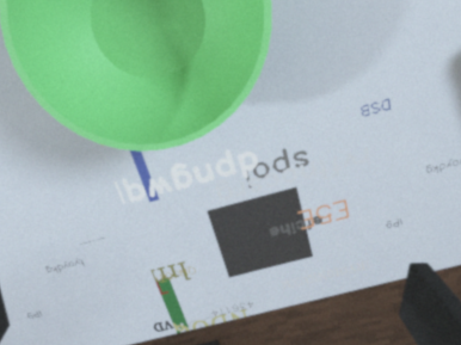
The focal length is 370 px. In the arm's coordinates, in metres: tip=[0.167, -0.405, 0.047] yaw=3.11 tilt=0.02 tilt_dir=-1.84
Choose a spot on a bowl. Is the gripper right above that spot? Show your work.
Bowl: at (135, 7)
Going straight down, the gripper lands at: (199, 145)
Error right in the image: about -0.028 m
Error up in the image: about 0.071 m
Image right, in the arm's axes = (cos(yaw), sin(yaw)) = (cos(3.11), sin(3.11)) = (-1.000, 0.032)
Image up, in the arm's axes = (-sin(yaw), cos(yaw)) = (-0.032, -1.000)
Move = error right * image right + error up * image up = -0.028 * (-1.000, 0.032) + 0.071 * (-0.032, -1.000) = (0.026, -0.072) m
Goal = tip + move = (0.167, -0.405) + (0.026, -0.072) = (0.193, -0.477) m
Distance to move = sqrt(0.026^2 + (-0.072)^2) = 0.077 m
Lined up (within 0.02 m)? 0.077 >= 0.02, so no
